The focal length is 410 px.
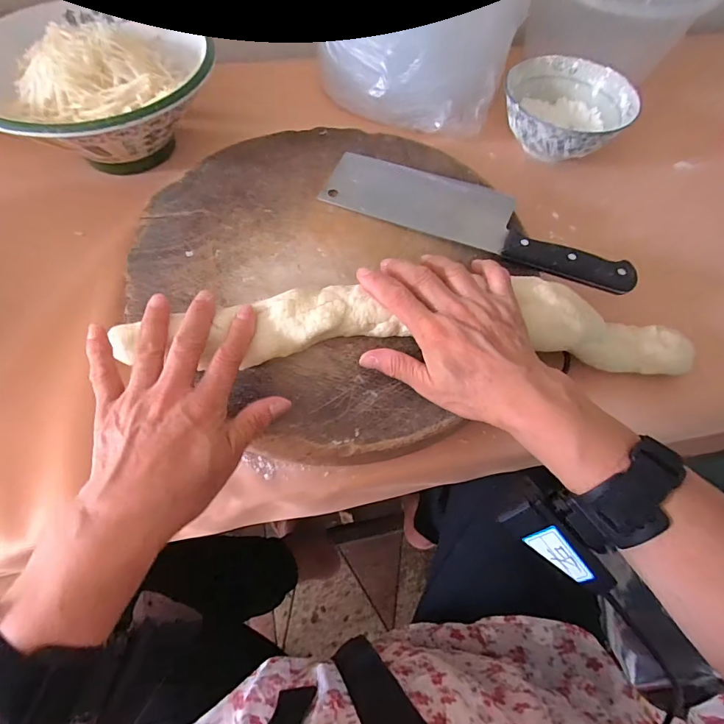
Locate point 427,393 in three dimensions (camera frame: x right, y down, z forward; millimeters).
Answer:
(46, 22, 295)

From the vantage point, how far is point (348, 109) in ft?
1.715

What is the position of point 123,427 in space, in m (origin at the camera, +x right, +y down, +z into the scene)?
(-0.137, 0.037, 0.237)

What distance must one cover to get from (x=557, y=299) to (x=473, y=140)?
0.300 m

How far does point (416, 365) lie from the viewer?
297 millimetres

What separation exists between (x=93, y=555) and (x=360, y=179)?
37.0cm

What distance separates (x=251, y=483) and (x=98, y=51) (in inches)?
16.54

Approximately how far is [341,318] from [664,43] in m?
0.603

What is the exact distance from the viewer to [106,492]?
21.8cm

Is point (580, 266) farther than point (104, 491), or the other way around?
point (580, 266)

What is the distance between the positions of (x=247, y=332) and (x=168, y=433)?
0.283ft

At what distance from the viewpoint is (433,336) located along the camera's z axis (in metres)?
0.282

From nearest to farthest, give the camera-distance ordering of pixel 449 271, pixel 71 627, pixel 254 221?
pixel 71 627 → pixel 449 271 → pixel 254 221

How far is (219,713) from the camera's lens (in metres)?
0.359

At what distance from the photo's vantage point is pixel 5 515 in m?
0.293

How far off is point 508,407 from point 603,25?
0.588 metres

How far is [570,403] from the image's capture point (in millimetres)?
257

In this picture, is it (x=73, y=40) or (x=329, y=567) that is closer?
(x=73, y=40)

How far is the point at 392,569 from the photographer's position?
916mm

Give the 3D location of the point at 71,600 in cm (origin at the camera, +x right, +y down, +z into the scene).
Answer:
(-13.5, 11.1, 19.2)

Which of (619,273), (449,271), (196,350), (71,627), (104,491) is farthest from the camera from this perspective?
(619,273)

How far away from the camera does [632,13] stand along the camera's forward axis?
51.9 cm
